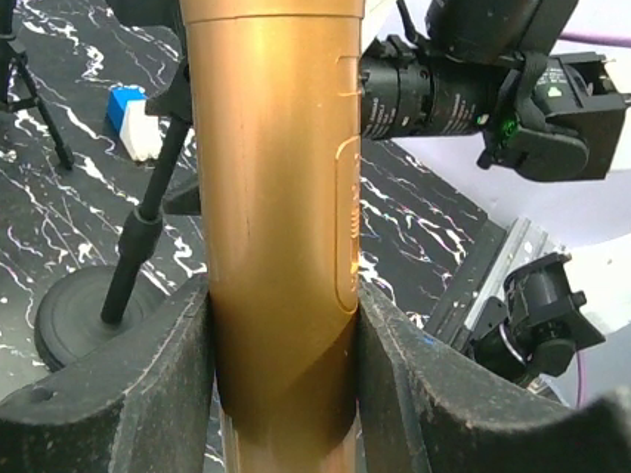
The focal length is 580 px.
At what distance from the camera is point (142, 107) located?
0.586 m

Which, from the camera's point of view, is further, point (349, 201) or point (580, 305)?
point (580, 305)

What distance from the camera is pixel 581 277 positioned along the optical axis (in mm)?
508

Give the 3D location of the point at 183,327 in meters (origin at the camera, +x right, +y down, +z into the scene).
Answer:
(-0.024, 0.017, 0.105)

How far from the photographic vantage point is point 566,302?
0.499m

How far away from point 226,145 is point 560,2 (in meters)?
0.272

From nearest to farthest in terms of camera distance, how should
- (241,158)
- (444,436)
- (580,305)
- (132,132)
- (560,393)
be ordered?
(444,436) → (241,158) → (580,305) → (132,132) → (560,393)

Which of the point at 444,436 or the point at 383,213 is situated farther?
the point at 383,213

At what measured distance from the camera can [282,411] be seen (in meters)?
0.124

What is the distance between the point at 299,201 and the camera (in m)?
0.110

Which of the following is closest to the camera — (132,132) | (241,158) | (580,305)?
(241,158)

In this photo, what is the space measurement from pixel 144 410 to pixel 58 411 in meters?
0.011

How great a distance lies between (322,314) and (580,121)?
0.289 metres

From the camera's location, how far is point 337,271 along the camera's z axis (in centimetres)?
11.9

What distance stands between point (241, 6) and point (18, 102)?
51.7cm

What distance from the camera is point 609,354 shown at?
731 mm

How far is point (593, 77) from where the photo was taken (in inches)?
14.31

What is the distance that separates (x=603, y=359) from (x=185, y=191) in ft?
2.006

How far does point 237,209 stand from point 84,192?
1.574ft

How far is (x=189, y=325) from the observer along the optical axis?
0.107 m

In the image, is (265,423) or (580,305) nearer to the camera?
(265,423)

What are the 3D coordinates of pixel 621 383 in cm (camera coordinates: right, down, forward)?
(36.4, 17.5, 70.5)

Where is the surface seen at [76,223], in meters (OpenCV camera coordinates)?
(-0.219, -0.012, 0.518)
